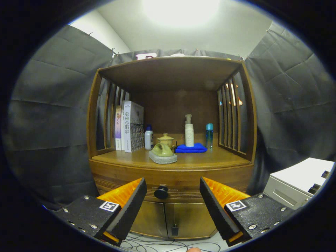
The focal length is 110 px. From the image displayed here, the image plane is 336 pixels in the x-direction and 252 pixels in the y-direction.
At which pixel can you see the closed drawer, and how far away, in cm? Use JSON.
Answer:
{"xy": [170, 182], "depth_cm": 28.0}

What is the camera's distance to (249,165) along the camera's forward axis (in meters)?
0.254

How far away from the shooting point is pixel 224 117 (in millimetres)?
520

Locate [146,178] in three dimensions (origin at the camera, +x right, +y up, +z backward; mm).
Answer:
(-64, -169, -289)

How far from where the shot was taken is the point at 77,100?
0.762m

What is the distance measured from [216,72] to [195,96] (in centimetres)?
25.9

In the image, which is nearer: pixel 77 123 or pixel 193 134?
pixel 193 134

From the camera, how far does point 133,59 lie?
1277 mm

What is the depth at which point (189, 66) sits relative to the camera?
36.4cm

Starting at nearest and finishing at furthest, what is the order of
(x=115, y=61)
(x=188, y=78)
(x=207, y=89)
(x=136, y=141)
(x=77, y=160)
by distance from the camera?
(x=188, y=78)
(x=136, y=141)
(x=207, y=89)
(x=77, y=160)
(x=115, y=61)

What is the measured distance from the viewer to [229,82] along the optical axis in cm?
42.1

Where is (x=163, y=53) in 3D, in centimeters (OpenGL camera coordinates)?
(-8.1, 110.5, -124.4)

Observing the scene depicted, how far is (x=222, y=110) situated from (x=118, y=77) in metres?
0.551

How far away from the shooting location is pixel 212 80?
0.468 m

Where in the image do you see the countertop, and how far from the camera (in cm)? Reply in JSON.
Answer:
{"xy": [205, 160], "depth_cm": 33.5}

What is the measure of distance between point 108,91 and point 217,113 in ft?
1.917

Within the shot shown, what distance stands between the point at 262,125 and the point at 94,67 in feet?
6.159

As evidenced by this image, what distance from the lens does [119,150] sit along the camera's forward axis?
19.30 inches

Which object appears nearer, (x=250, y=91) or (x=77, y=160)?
(x=250, y=91)
